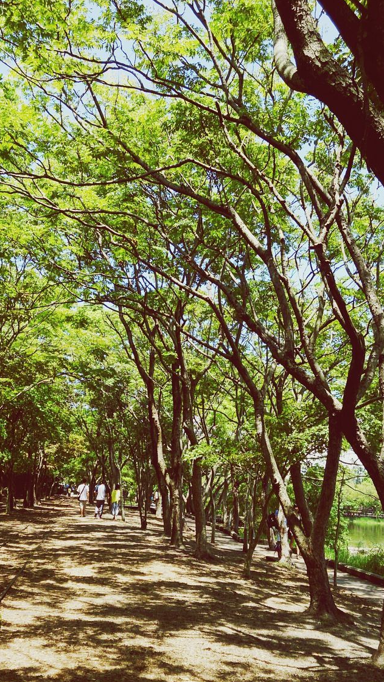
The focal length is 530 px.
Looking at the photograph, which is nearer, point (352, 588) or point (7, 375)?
point (352, 588)

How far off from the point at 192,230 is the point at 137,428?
17388 millimetres

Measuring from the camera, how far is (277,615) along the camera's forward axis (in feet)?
29.7

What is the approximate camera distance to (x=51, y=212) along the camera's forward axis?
983 cm

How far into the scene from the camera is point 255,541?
480 inches

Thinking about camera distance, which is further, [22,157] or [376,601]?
[376,601]

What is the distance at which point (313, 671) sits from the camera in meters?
5.98

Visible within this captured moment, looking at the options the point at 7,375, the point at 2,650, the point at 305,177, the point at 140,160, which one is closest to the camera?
the point at 2,650

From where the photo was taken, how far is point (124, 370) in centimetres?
2207

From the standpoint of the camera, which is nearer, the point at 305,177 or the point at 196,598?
the point at 305,177

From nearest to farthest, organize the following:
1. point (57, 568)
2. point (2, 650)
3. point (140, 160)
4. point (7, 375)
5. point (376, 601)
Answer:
1. point (2, 650)
2. point (140, 160)
3. point (57, 568)
4. point (376, 601)
5. point (7, 375)

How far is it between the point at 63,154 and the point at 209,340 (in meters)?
8.71

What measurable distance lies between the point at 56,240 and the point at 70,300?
1581 mm

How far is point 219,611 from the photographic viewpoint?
8.73 meters

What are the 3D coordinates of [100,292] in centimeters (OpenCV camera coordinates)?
(-208, -111, 1203)

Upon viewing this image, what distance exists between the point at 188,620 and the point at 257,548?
18.1m

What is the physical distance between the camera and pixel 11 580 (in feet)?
29.3

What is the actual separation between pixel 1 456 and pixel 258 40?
24.6m

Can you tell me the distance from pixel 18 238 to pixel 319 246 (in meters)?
8.87

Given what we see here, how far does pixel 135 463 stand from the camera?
29257 mm

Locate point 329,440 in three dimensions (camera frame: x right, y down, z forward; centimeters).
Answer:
(231, 167, 882)

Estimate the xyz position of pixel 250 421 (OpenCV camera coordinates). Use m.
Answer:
(1.59, 2.21, 14.29)

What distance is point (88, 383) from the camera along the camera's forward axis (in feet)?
71.8
